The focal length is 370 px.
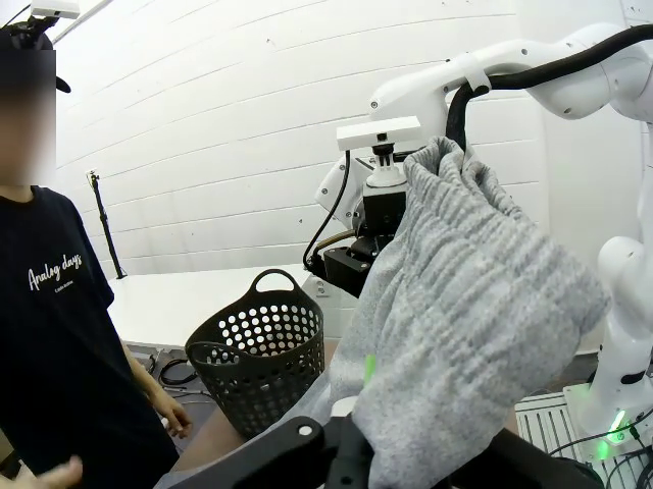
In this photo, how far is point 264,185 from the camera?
1.904 metres

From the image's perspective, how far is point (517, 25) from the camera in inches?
54.02

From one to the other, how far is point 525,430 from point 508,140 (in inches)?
54.64

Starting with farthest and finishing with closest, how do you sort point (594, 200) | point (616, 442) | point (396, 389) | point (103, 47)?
1. point (103, 47)
2. point (594, 200)
3. point (616, 442)
4. point (396, 389)

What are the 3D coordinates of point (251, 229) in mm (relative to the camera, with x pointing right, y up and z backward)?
(-402, 102, -1984)

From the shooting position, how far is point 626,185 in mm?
1432

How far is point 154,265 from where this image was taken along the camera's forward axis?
7.437 feet

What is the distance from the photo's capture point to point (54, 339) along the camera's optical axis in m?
0.436

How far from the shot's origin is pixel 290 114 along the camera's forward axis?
1.786 meters

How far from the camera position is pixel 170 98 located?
1893mm

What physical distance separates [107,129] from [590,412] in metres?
2.703

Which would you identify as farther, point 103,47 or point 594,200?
point 103,47

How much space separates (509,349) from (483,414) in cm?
1.6

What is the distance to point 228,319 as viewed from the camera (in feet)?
2.321

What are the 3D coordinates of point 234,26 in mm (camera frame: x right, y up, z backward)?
(-492, 1199, -1708)

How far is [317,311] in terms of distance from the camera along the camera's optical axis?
0.633 m

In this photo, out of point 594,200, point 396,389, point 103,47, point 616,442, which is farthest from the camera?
point 103,47

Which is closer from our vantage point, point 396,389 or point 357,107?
point 396,389

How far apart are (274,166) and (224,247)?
559 mm

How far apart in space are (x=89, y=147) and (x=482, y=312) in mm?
2723

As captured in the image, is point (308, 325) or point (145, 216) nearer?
point (308, 325)

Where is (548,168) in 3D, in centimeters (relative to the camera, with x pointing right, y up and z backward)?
(109.5, 39.2, -155.6)

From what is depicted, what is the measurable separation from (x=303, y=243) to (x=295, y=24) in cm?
115.6
